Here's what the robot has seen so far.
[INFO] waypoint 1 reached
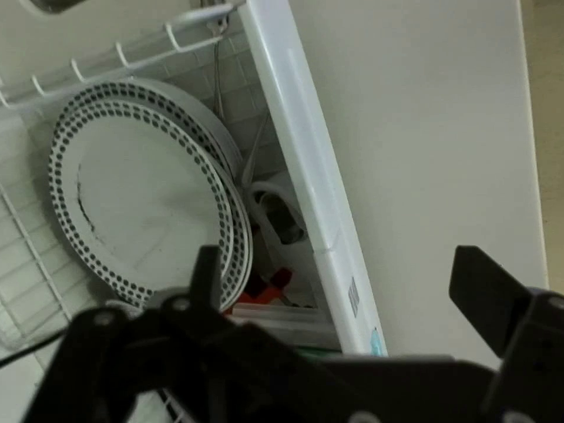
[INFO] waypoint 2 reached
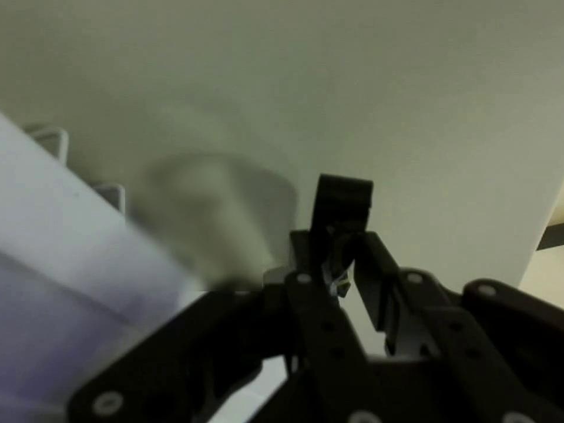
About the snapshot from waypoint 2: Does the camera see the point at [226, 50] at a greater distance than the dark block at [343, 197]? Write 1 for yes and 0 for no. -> 0
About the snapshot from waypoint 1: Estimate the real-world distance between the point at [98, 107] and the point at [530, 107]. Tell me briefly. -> About 43 centimetres.
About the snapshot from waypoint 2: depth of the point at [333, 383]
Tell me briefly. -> Looks like 8 centimetres.
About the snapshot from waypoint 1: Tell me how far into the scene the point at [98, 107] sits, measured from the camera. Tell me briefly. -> The point at [98, 107] sits about 45 centimetres away.
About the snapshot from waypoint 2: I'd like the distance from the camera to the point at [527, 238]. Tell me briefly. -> I'd estimate 27 centimetres.
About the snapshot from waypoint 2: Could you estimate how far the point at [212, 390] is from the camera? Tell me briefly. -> Close to 11 centimetres.
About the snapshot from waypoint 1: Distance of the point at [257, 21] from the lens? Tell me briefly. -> 31 centimetres.
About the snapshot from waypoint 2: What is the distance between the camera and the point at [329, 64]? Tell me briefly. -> Depth: 14 centimetres.
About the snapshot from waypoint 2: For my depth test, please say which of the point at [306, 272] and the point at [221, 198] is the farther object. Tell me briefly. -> That's the point at [221, 198].
